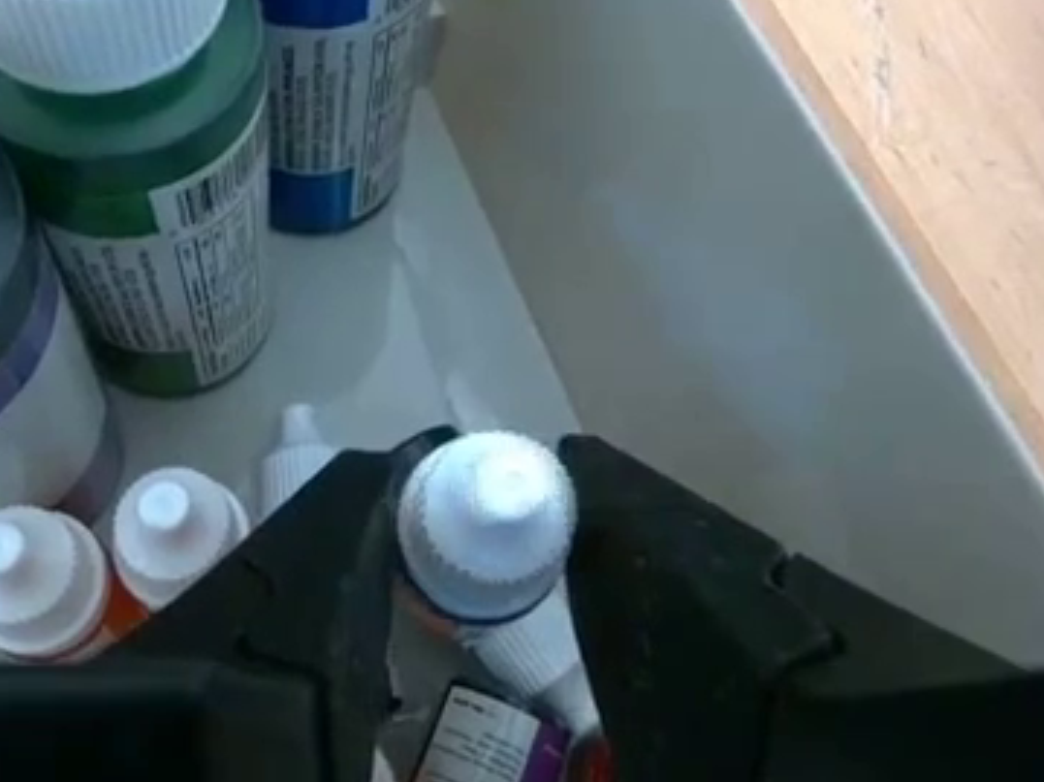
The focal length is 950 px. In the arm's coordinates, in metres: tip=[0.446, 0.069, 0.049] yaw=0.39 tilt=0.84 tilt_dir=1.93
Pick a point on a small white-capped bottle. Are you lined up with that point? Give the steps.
Small white-capped bottle: at (527, 652)
Spot straight below the gripper: (475, 470)
Error right in the picture ~ 0.013 m
Error up in the picture ~ -0.014 m
Picture right, in the arm's axes = (cos(yaw), sin(yaw)) = (cos(0.39), sin(0.39)) = (0.925, 0.380)
Picture up, in the arm's axes = (-sin(yaw), cos(yaw)) = (-0.380, 0.925)
Move = error right * picture right + error up * picture up = 0.013 * (0.925, 0.380) + (-0.014) * (-0.380, 0.925) = (0.017, -0.008) m
Goal = tip + move = (0.446, 0.069) + (0.017, -0.008) = (0.463, 0.061) m
Distance to move = sqrt(0.017**2 + (-0.008)**2) = 0.019 m
Lined up (within 0.02 m)? 0.019 < 0.02, so yes
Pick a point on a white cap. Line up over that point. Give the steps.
White cap: at (487, 504)
Spot straight below the gripper: (475, 470)
Error right in the picture ~ -0.002 m
Error up in the picture ~ -0.010 m
Picture right, in the arm's axes = (cos(yaw), sin(yaw)) = (cos(0.39), sin(0.39)) = (0.925, 0.380)
Picture up, in the arm's axes = (-sin(yaw), cos(yaw)) = (-0.380, 0.925)
Move = error right * picture right + error up * picture up = -0.002 * (0.925, 0.380) + (-0.010) * (-0.380, 0.925) = (0.002, -0.010) m
Goal = tip + move = (0.446, 0.069) + (0.002, -0.010) = (0.448, 0.059) m
Distance to move = sqrt(0.002**2 + (-0.010)**2) = 0.010 m
Lined up before the move (within 0.02 m)? 0.010 < 0.02, so yes
